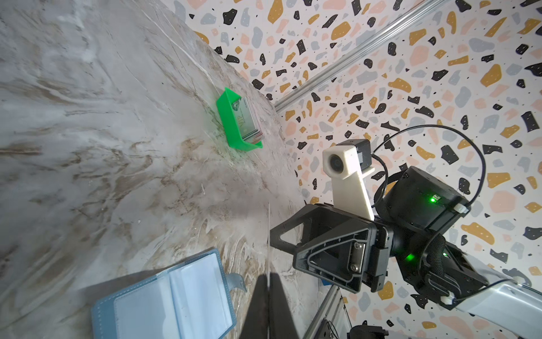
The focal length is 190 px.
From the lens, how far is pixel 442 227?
0.23 m

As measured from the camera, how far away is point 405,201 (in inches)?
9.29

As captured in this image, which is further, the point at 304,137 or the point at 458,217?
the point at 304,137

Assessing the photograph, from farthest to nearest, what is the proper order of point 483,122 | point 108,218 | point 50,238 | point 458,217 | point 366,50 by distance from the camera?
point 366,50
point 483,122
point 458,217
point 108,218
point 50,238

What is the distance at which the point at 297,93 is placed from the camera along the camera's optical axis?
2.738 ft

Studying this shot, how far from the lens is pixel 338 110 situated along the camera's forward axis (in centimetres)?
77.6

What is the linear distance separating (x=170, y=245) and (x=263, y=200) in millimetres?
258

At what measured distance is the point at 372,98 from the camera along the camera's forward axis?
720mm

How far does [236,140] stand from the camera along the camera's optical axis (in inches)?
16.24

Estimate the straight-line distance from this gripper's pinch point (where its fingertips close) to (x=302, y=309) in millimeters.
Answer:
432

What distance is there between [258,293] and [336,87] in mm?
856

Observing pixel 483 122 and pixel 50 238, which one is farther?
pixel 483 122

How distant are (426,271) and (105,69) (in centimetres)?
47.6

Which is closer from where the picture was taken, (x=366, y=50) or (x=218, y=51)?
(x=218, y=51)

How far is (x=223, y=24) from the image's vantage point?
0.51m

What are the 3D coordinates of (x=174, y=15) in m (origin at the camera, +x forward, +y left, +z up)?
(0.429, 0.209, 0.340)

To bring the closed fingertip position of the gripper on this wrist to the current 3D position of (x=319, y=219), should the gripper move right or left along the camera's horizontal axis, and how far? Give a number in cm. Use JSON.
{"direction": "right", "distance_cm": 6.6}

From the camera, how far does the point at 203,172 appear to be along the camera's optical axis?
331 mm

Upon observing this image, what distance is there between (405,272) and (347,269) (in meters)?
0.13

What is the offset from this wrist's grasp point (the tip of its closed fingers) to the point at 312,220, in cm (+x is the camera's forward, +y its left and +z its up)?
(14.5, -5.6, -0.2)

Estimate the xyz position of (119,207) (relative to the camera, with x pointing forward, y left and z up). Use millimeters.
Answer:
(206, 161, -31)

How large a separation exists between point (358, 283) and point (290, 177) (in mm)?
507

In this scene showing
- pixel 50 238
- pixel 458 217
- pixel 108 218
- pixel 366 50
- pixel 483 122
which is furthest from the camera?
pixel 366 50

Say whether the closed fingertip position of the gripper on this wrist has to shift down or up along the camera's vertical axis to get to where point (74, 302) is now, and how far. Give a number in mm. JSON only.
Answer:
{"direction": "down", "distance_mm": 46}

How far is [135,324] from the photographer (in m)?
0.17

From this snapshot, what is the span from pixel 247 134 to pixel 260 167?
0.10m

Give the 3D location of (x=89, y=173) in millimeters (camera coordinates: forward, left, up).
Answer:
(194, 182, 3)
